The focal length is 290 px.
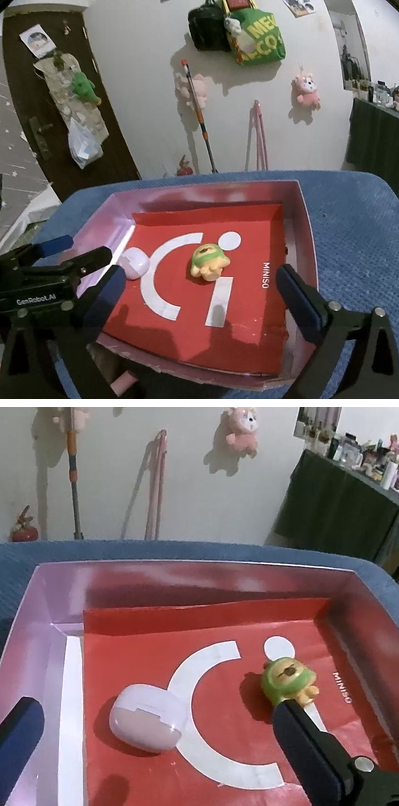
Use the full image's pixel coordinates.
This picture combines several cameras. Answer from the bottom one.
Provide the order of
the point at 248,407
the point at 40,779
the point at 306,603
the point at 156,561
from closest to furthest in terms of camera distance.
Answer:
1. the point at 40,779
2. the point at 156,561
3. the point at 306,603
4. the point at 248,407

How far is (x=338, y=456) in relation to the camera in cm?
127.2

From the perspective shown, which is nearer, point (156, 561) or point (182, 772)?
point (182, 772)

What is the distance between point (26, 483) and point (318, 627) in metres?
1.280

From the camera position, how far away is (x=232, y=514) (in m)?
1.525

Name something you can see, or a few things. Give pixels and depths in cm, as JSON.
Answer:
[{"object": "mop", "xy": [72, 446], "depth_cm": 90.1}, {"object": "pale pink earbud case", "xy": [147, 717], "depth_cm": 17.8}, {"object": "dark-draped table", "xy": [372, 512], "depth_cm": 104.9}, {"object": "shallow pink box", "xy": [27, 644], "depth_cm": 17.7}]

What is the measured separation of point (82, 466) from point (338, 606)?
118.8cm

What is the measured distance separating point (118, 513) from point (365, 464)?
136.2 cm

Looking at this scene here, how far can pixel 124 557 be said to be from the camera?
1.128 feet

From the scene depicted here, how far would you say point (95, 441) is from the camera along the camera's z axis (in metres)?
1.037

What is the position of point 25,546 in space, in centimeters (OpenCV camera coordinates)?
(-22.9, -8.5, 33.4)

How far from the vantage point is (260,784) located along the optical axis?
177 millimetres

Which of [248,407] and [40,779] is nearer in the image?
[40,779]

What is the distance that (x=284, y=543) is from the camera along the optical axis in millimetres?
1698

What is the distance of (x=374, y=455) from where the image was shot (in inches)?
52.00

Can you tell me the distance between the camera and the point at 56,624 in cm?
24.7

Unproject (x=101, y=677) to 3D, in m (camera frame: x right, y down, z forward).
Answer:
(-0.077, 0.057, 0.219)

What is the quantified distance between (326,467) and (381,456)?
1.687ft
